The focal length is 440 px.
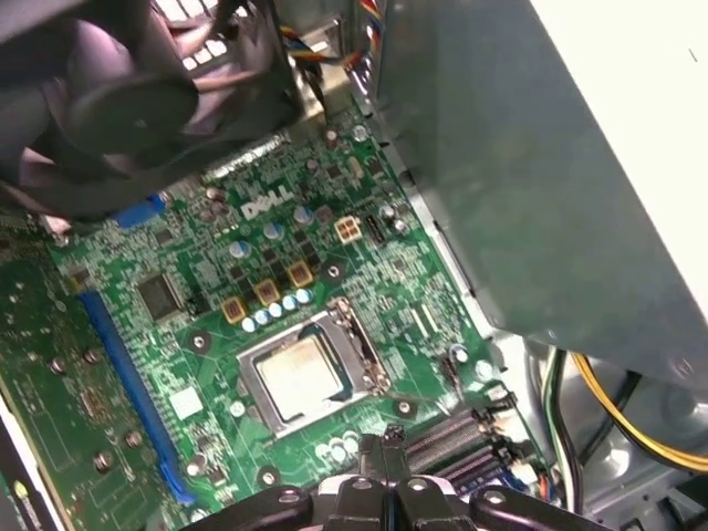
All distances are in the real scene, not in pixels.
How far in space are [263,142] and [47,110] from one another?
4.55 inches

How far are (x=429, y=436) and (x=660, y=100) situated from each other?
17.6cm

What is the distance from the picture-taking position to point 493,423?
204 mm

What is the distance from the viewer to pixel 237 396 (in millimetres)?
216

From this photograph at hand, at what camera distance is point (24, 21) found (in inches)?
3.04

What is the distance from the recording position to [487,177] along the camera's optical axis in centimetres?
13.7

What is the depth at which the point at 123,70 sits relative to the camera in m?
0.106

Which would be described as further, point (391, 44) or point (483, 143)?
point (391, 44)

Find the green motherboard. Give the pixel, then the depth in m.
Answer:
[200, 333], 0.217 m

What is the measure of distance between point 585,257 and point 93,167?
15.2 centimetres

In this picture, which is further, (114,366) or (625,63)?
(114,366)

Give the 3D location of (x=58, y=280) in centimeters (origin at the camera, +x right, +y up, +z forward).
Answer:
(-13.4, -0.4, 19.8)

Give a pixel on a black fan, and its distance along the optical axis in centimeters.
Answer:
(112,100), 11.0 centimeters

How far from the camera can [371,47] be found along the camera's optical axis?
0.550 feet

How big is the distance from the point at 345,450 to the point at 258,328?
2.89 inches

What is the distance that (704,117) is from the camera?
7.7 cm

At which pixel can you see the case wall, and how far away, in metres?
[531, 166], 0.107 metres

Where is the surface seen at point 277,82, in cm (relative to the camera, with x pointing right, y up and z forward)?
(-2.5, 6.3, 14.6)

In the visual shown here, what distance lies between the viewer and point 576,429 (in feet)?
0.737

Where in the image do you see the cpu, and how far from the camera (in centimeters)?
(297, 377), 21.0 centimeters

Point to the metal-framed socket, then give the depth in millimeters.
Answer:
(333,333), 213 millimeters

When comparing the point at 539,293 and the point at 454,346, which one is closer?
the point at 539,293
